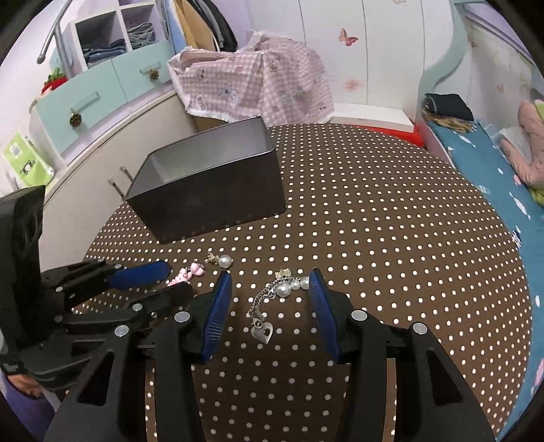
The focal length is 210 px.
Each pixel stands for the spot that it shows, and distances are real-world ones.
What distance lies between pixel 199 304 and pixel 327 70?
1526 mm

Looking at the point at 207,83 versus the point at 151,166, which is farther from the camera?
the point at 207,83

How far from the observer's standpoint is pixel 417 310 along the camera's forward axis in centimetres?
11.6

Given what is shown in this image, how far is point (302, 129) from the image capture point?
31.9cm

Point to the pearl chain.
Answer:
[283,289]

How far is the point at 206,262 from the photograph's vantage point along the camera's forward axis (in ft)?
0.598

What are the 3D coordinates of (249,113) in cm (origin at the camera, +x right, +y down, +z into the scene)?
(-7.2, -43.3, 71.5)

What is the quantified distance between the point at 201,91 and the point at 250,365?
95.5 cm

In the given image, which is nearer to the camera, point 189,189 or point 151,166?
point 189,189

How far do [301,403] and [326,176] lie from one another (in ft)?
0.711

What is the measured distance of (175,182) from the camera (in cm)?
15.6

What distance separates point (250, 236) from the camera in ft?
0.631

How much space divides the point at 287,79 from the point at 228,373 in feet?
3.069

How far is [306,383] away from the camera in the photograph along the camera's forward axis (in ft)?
0.342

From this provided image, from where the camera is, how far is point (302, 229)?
0.186 metres

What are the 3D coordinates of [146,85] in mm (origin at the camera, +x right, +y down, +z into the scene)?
(-550, -641, 677)

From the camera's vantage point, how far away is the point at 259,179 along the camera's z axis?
0.555 ft

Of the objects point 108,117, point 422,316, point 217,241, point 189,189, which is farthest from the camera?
point 108,117
